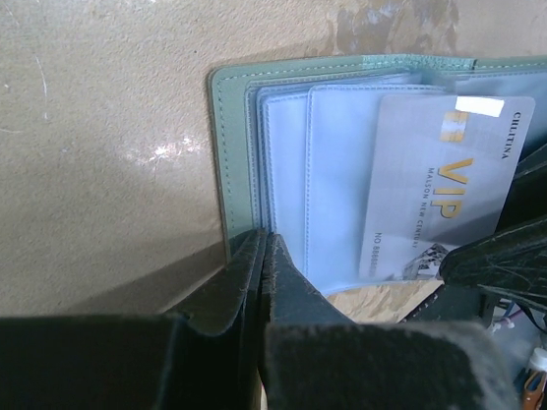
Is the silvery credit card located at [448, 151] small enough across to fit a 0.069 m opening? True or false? True
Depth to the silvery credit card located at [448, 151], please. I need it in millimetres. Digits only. 141
